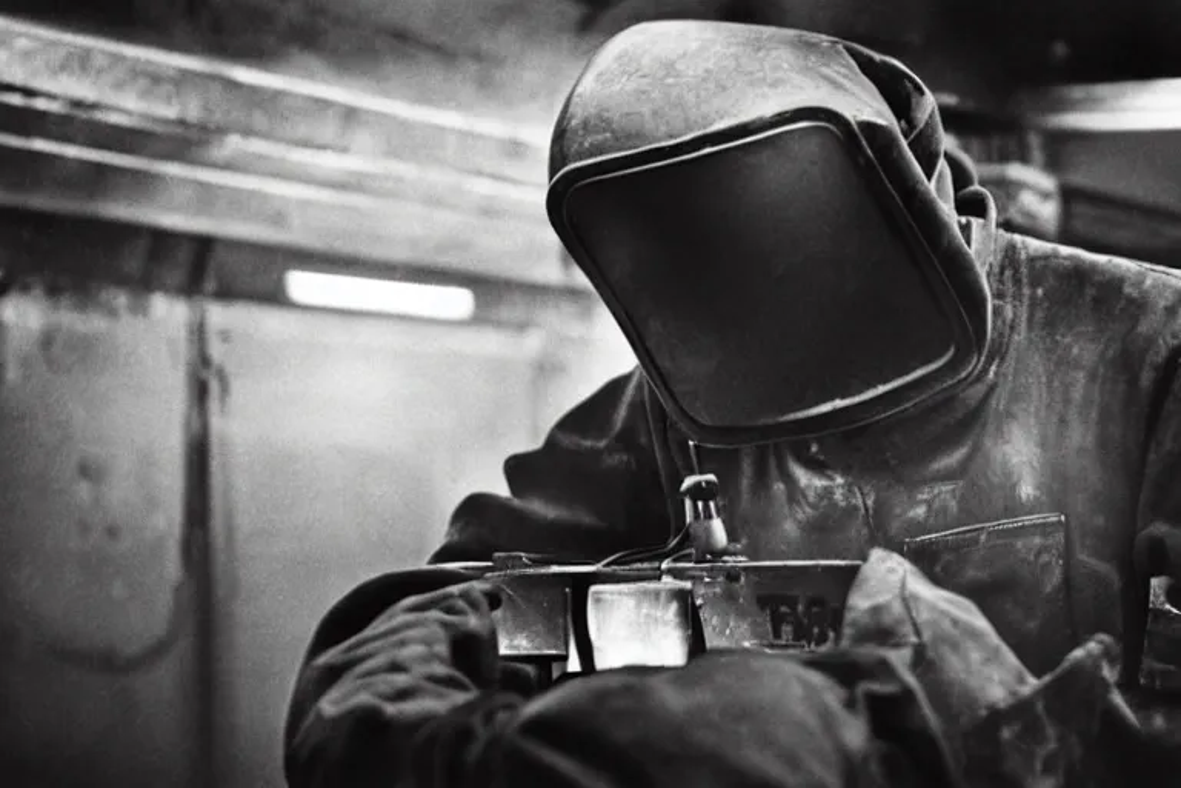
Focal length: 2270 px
(1) Give the depth of the dark visor lens relative to the camera.
Solution: 1.46 m
(2) Tell me how far into the scene the surface at (1174, 664) sits, measured from the camera.
Solution: 1.26 m
(3) closer one? the surface at (5, 267) / the thin wire seen at (645, 551)
Solution: the thin wire seen at (645, 551)
(4) how far apart the thin wire seen at (645, 551) and the welding mask seen at (769, 228)
Solution: 0.22 m
(5) The metal workpiece vs the surface at (85, 273): is the first one farther from the camera?
Solution: no
